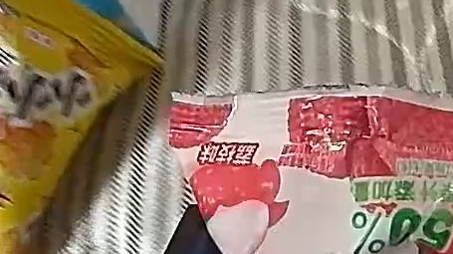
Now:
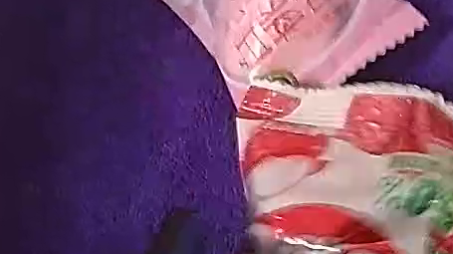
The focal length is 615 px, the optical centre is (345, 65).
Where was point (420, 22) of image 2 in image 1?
out of view
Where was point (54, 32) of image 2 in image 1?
out of view
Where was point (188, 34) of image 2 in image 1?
out of view
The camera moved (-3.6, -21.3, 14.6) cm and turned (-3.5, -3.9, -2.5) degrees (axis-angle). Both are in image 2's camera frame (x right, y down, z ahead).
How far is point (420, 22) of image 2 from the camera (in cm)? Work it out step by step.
In image 1: out of view, so can't triangulate
Estimated depth ≈ 14.8 cm
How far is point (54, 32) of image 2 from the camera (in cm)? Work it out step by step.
In image 1: out of view, so can't triangulate
Estimated depth ≈ 18.0 cm
